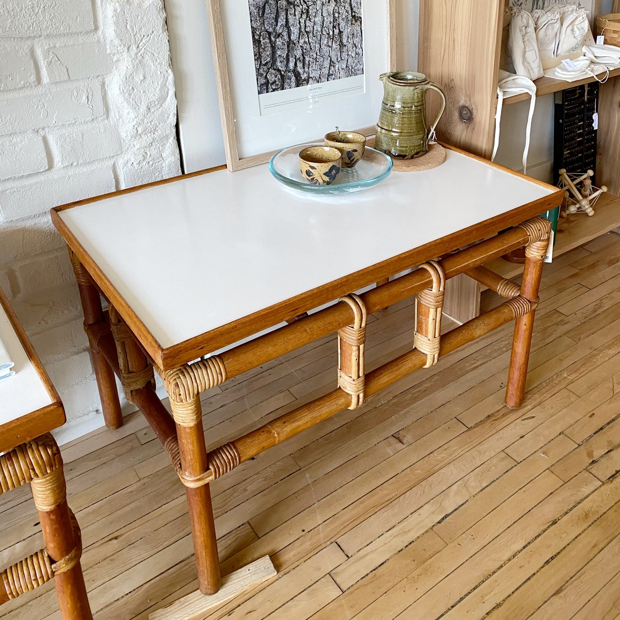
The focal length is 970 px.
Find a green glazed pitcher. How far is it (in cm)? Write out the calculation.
Pixel: (405, 115)
Opposite edges: (400, 157), (409, 71)
Size in the image = √((409 - 400)² + (157 - 71)²) = 86 px
True size ≈ 19.8 cm
Distance from the camera = focal length · true size / size in the image = 970 · 19.8 / 86 = 223.3 cm
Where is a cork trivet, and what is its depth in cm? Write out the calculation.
Pixel: (418, 161)
Opposite edges: (366, 143), (445, 159)
Size in the image = √((445 - 366)² + (159 - 143)²) = 81 px
True size ≈ 18.5 cm
Distance from the camera = focal length · true size / size in the image = 970 · 18.5 / 81 = 221.5 cm
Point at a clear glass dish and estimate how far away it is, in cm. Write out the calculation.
Pixel: (343, 180)
Opposite edges: (269, 169), (389, 173)
Size in the image = √((389 - 269)² + (173 - 169)²) = 120 px
True size ≈ 26.7 cm
Distance from the camera = focal length · true size / size in the image = 970 · 26.7 / 120 = 215.8 cm
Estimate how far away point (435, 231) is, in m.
1.955
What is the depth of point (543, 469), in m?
2.280
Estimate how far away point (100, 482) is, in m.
2.282
